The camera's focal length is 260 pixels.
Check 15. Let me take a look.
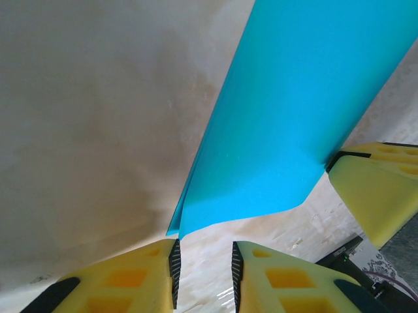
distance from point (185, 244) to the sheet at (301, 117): 2.9 inches
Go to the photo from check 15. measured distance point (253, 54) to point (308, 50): 0.9 inches
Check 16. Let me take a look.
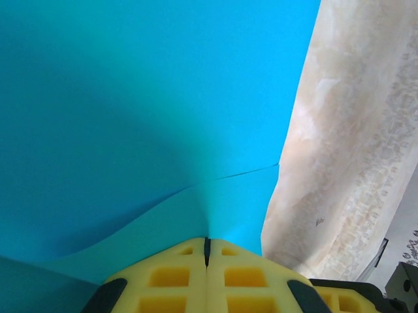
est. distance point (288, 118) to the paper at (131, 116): 2.6 inches
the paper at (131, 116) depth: 2.3 inches
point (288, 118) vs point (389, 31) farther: Point (389, 31)
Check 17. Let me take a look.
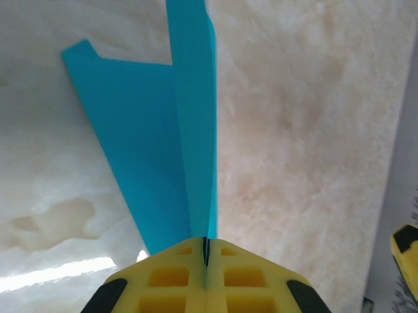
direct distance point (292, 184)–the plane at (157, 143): 7.1 inches
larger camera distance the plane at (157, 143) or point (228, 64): Point (228, 64)
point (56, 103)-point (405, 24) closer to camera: Point (56, 103)
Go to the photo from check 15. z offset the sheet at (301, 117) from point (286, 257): 1.1 inches
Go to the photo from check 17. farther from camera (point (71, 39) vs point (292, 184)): Point (292, 184)
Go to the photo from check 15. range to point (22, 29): 1.6 inches
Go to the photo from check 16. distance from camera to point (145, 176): 2.6 inches
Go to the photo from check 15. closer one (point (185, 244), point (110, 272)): Point (110, 272)
